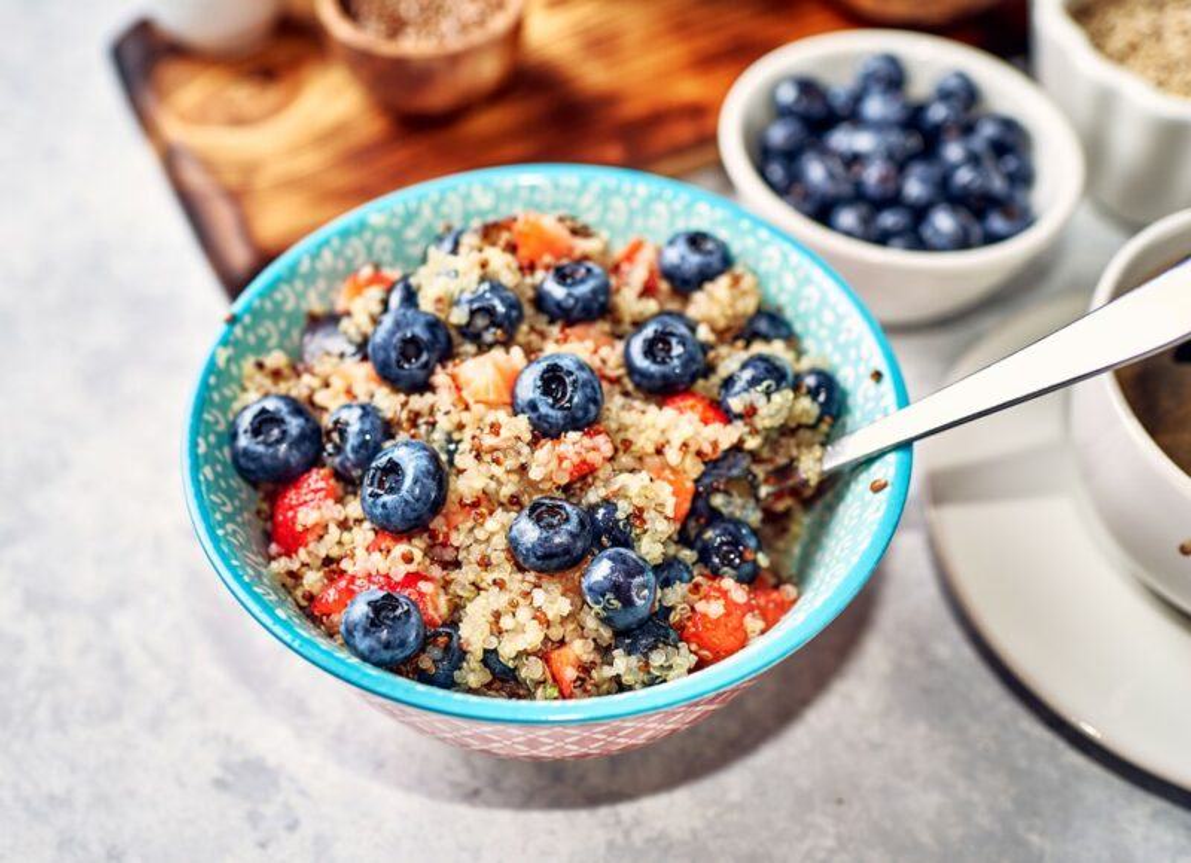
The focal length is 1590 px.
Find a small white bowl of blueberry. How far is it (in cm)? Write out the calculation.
Location: (904, 164)
Endpoints: (725, 104), (1068, 217)
Span in pixels = √((1068 − 725)² + (217 − 104)²) = 361 px
Physical span ≈ 8.8 cm
Distance from the camera = focal length × physical span ÷ span in pixels = 1590 × 8.8 ÷ 361 = 38.8 cm
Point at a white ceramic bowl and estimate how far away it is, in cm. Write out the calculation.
Location: (874, 262)
Endpoints: (728, 92), (1059, 232)
Span in pixels = √((1059 − 728)² + (232 − 92)²) = 359 px
Physical span ≈ 8.7 cm
Distance from the camera = focal length × physical span ÷ span in pixels = 1590 × 8.7 ÷ 359 = 38.5 cm
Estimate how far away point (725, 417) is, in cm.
30.3
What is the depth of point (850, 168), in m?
0.387
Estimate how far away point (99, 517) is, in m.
0.358
